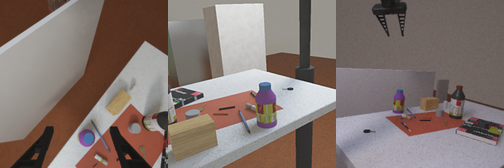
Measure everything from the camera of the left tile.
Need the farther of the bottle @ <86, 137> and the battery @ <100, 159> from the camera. The battery
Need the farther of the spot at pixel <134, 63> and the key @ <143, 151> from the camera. The spot at pixel <134, 63>
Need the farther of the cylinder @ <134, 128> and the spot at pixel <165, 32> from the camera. The spot at pixel <165, 32>
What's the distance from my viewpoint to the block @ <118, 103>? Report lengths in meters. 0.461 m
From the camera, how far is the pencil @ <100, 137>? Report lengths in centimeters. 45.7 cm
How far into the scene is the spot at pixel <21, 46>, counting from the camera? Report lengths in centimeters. 40.6 cm
